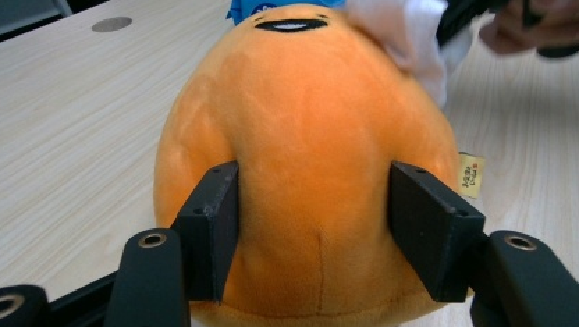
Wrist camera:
The depth of the plush toy at <306, 152> is 8.8 cm.
The z-distance from the camera to the spot at <173, 27> is 37.2 cm.
The direct distance between the spot at <479, 70> and the plush toy at <306, 152> works out to 26.6 cm.
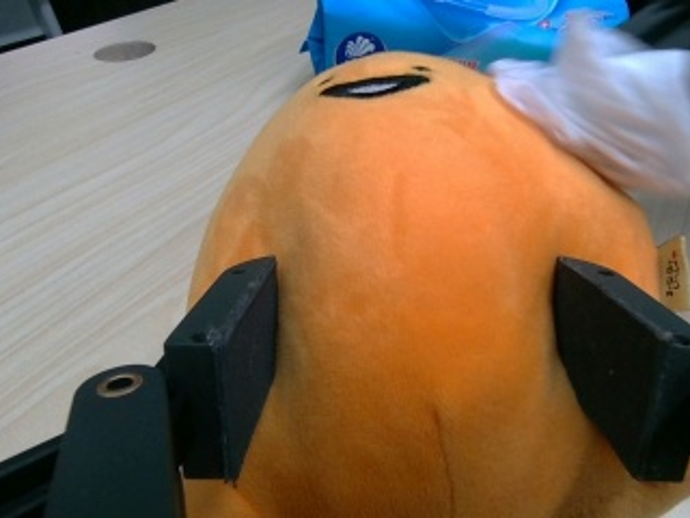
The depth of the plush at <423, 268> is 8.4 cm.
The z-distance from the camera to the spot at <645, 182> is 10.2 cm.
The direct distance between the spot at <380, 67> and the plush at <423, 268> works out to 6.2 cm.
